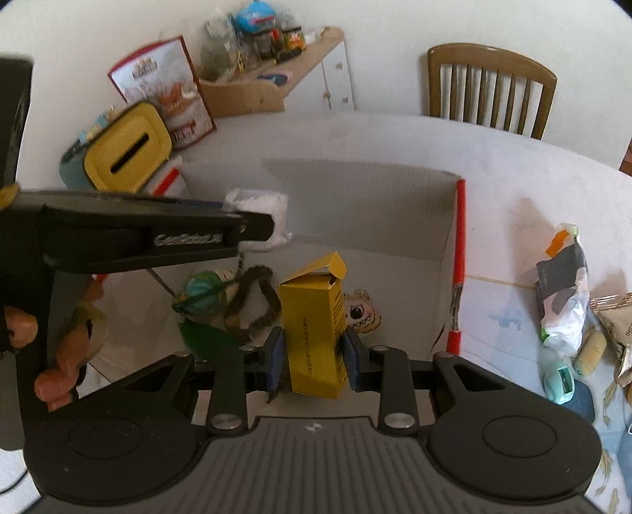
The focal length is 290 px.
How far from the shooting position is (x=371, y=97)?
3.385ft

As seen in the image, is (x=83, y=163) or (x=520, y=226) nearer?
(x=520, y=226)

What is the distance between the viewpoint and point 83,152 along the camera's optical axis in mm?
341

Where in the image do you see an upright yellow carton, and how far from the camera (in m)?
(313,327), 0.124 m

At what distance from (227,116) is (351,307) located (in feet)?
1.823

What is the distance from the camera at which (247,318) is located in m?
0.279

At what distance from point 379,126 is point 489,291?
32.8 centimetres

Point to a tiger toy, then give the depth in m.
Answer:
(363,312), 0.232 m

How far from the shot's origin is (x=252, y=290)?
29.6cm

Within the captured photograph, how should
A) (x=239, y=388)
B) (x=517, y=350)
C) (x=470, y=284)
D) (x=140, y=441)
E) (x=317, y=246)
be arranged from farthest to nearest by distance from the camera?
(x=317, y=246) → (x=470, y=284) → (x=517, y=350) → (x=239, y=388) → (x=140, y=441)

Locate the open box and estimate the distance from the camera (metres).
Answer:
(395, 205), 0.246 metres

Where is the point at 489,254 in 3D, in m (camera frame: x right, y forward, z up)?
(0.191, 0.279, 0.013)

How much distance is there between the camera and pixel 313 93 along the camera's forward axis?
2.244 feet

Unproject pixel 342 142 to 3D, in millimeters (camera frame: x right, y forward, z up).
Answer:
(48, 438, 195)

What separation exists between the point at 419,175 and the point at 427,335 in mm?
136

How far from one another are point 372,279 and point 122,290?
0.245 metres

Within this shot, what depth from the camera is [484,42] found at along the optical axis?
0.674m

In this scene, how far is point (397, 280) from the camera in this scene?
279mm

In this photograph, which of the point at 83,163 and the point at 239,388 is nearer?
the point at 239,388

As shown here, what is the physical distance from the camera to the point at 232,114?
583mm
